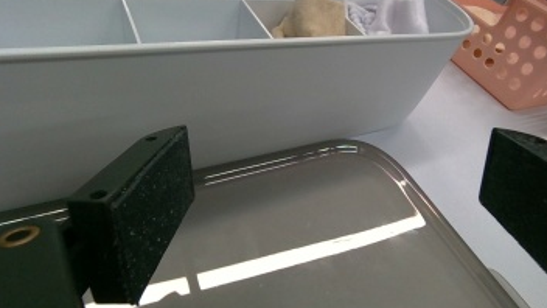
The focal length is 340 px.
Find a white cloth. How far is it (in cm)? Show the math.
Position in the image: (386, 11)
Opposite edges: (347, 9), (423, 7)
Apparent span = √((423 − 347)² + (9 − 7)²) = 76 px
True span ≈ 5.2 cm
Depth = focal length × true span / apparent span = 340 × 5.2 / 76 = 23.3 cm
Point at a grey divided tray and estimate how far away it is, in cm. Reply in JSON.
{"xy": [125, 47], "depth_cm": 10.0}
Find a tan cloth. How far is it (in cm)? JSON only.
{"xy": [313, 19], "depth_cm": 19.5}
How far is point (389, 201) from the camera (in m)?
0.185
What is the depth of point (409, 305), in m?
0.147
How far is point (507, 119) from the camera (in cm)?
28.9
